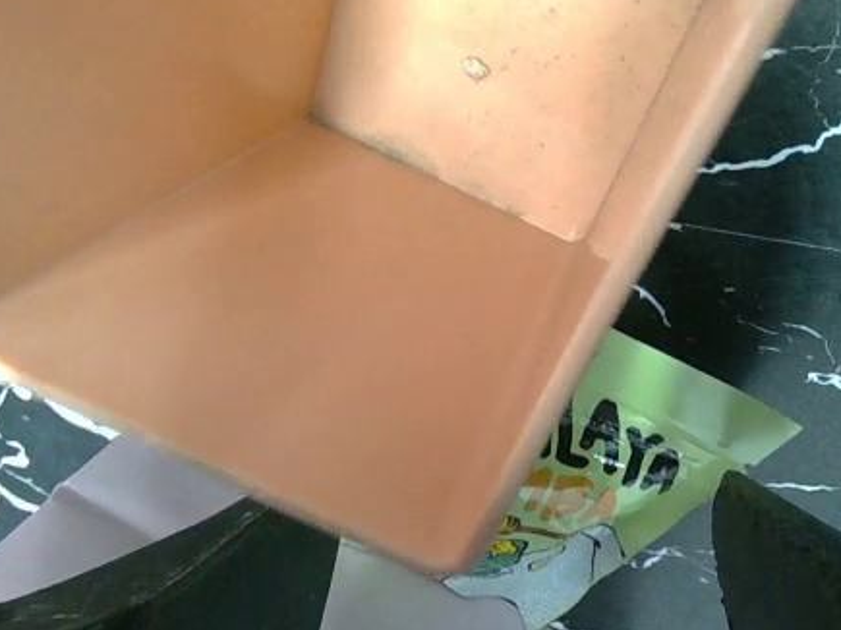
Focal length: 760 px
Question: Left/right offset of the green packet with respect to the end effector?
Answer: right: 26 mm

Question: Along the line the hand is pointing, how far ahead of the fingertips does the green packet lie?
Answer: approximately 13 mm

